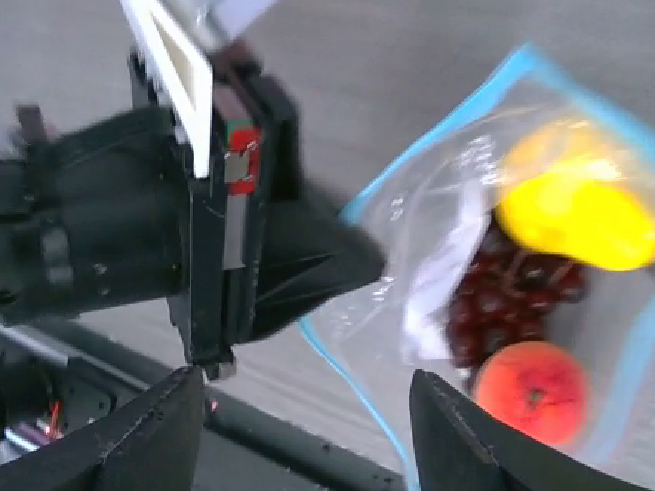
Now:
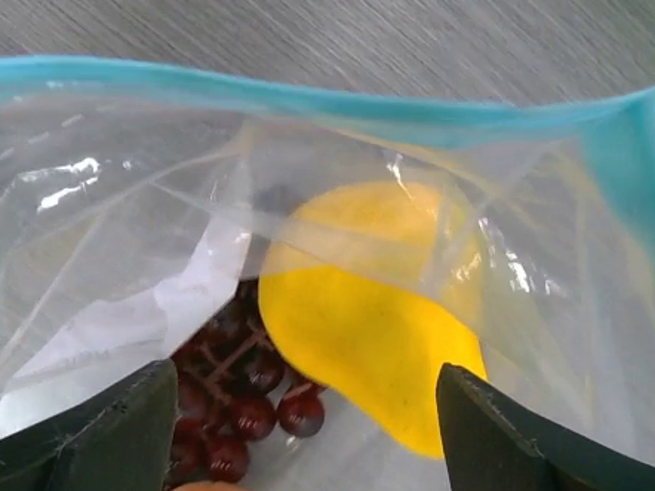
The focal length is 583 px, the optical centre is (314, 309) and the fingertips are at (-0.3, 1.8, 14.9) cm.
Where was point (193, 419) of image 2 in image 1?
[497, 310]
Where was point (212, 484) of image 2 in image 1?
[521, 343]
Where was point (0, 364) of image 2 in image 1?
[396, 291]
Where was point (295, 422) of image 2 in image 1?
[567, 293]
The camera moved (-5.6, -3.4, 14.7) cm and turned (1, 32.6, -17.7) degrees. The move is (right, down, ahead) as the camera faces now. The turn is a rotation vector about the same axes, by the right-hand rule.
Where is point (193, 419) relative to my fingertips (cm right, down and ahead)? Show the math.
Match in image 1: (497, 310)
Lens distortion: small
Corrected for the turn = (497, 310) rotated by (-1, -32.6, 17.7) degrees = (151, 323)
Parallax in y = 323 - 419 = -96 px
Pixels from centre = 323 - 309 = 14 px
Depth = (focal length · move down - pixels from centre · move ahead) / parallax = (583 · (-3.4) - 14 · 14.7) / (-96) = (-1982.2 - 205.8) / (-96) = -2188 / (-96) = 22.8 cm
Right of the camera = (x - centre x) · depth / focal length = (193 - 314) · 22.8 / 583 = -4.7 cm
Down from the camera = (y - centre y) · depth / focal length = (419 - 309) · 22.8 / 583 = 4.3 cm
Offset = (right, down, depth) - fingertips = (-4.7, 4.3, 22.8) - (-0.3, 1.8, 14.9) = (-4.4, 2.5, 7.9) cm
Between the fingers? no
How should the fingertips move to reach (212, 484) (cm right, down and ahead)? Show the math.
Match in image 1: (521, 343)
Lens distortion: small
Corrected for the turn = (521, 343) rotated by (-1, -32.6, 17.7) degrees = (163, 361)
Parallax in y = 361 - 484 = -123 px
Pixels from centre = 361 - 309 = 52 px
Depth = (focal length · move down - pixels from centre · move ahead) / parallax = (583 · (-3.4) - 52 · 14.7) / (-123) = (-1982.2 - 764.4) / (-123) = -2746.6 / (-123) = 22.3 cm
Right of the camera = (x - centre x) · depth / focal length = (212 - 314) · 22.3 / 583 = -3.9 cm
Down from the camera = (y - centre y) · depth / focal length = (484 - 309) · 22.3 / 583 = 6.7 cm
Offset = (right, down, depth) - fingertips = (-3.9, 6.7, 22.3) - (-0.3, 1.8, 14.9) = (-3.6, 4.9, 7.4) cm
Between the fingers? no
